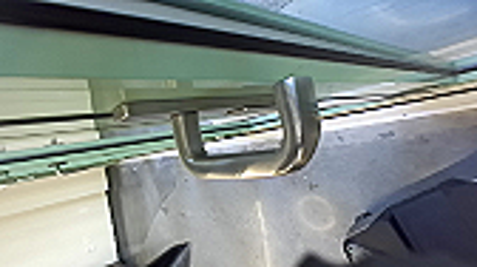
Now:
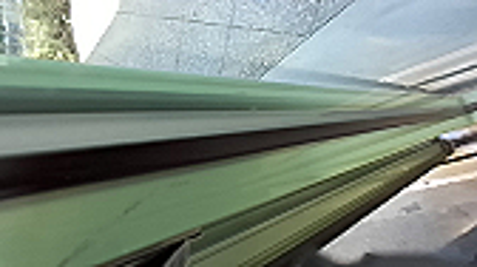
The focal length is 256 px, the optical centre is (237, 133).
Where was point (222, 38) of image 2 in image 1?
out of view
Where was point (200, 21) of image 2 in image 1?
out of view
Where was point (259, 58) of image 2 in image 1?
out of view
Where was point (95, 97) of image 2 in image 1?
out of view
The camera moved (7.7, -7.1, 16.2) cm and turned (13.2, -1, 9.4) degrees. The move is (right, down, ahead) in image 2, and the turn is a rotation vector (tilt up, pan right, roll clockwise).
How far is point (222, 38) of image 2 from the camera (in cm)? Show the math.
Same point in image 1: out of view, so can't triangulate
Depth ≈ 130.8 cm
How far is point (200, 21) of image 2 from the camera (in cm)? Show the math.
Same point in image 1: out of view, so can't triangulate
Depth ≈ 133.2 cm
